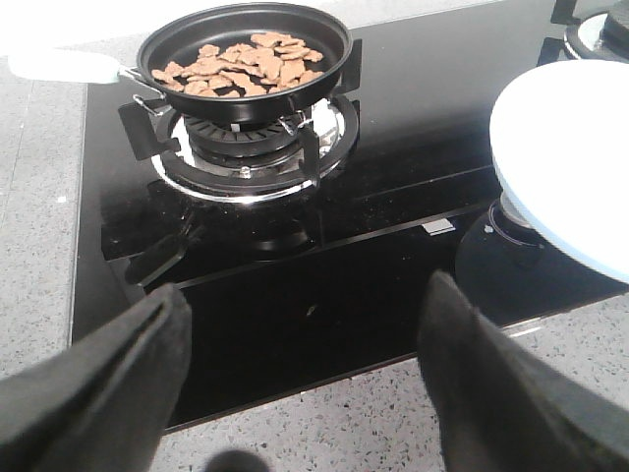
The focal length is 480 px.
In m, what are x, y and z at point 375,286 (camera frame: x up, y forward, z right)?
(-0.047, 0.312, 0.039)

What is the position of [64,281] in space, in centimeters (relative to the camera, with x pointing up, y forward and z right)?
(-4.7, 33.5, -17.3)

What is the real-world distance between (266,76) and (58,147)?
21.5 cm

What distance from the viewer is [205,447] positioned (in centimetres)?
25.1

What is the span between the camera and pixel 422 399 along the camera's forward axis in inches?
10.31

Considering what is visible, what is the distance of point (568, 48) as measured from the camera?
0.511 m

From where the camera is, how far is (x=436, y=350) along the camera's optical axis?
10.6 cm

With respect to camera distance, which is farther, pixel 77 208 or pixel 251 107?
pixel 77 208

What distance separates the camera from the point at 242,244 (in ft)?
1.129

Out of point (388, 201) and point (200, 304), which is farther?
point (388, 201)

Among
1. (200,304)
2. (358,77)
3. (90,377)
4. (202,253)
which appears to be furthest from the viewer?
(358,77)

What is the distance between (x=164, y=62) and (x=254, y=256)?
7.27 inches

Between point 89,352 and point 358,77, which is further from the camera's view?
point 358,77

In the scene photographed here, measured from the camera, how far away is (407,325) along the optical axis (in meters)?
0.291

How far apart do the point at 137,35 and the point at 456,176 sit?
17.46 inches

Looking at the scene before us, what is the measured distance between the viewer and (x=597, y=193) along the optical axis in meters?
0.283

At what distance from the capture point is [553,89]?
325 mm

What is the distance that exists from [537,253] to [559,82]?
0.117 m

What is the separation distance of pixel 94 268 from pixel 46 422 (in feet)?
0.984

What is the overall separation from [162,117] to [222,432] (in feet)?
0.802

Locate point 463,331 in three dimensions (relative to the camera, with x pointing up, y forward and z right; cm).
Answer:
(-2.3, 9.4, 2.9)

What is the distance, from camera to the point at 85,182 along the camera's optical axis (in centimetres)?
40.4

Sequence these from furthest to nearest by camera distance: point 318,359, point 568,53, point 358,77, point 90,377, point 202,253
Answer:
point 568,53 → point 358,77 → point 202,253 → point 318,359 → point 90,377
